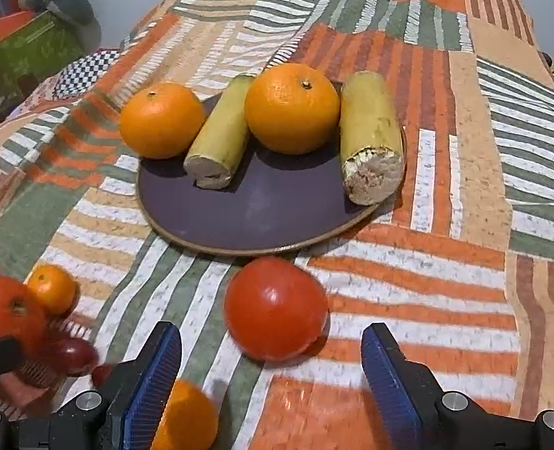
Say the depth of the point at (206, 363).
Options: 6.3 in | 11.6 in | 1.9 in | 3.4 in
6.3 in
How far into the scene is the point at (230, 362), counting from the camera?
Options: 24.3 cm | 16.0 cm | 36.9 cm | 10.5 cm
16.0 cm
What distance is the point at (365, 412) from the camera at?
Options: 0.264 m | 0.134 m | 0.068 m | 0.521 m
0.134 m
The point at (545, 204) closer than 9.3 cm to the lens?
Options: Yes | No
No
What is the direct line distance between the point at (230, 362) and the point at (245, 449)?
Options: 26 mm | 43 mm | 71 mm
43 mm
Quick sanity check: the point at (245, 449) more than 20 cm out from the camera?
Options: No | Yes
No
